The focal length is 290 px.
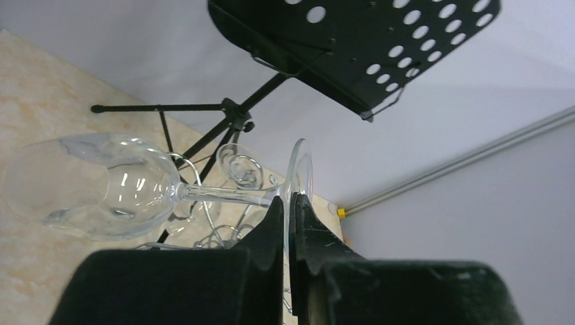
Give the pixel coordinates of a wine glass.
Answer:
(123, 186)

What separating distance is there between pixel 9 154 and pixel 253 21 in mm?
479

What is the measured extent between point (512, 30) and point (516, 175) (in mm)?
464

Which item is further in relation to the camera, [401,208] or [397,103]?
[401,208]

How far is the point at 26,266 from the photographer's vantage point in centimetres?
43.7

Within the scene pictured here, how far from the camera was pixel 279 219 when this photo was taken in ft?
0.349

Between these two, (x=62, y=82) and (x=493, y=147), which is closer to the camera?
(x=62, y=82)

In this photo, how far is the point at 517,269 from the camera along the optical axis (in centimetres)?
80.0

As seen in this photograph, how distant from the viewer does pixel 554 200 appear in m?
0.809

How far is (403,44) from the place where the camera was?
0.455 metres

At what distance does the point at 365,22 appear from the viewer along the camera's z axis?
0.387 m

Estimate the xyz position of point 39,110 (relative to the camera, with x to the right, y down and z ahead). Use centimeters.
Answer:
(-47.6, -9.8, 54.6)

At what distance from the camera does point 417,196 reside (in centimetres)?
108.0

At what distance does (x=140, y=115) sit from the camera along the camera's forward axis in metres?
0.710

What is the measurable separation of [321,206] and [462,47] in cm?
69.9

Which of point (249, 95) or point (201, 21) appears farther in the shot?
point (249, 95)

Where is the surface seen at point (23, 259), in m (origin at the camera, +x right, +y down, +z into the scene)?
(-0.406, 0.147, 0.438)

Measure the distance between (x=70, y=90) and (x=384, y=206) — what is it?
104.9 centimetres
